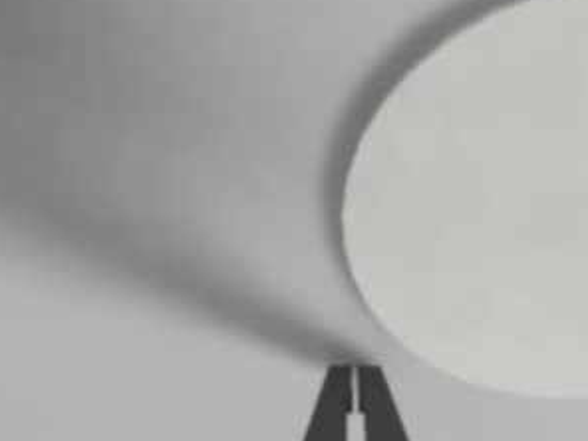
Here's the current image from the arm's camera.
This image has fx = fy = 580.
Prompt: what is distance of the point at <223, 362> to the camera
Response: 163 millimetres

Prompt: Looking at this photo, what's the depth of the point at <255, 374>?
Response: 163 millimetres

Prompt: camera to the point at <4, 251> distance pls
Response: 157 millimetres

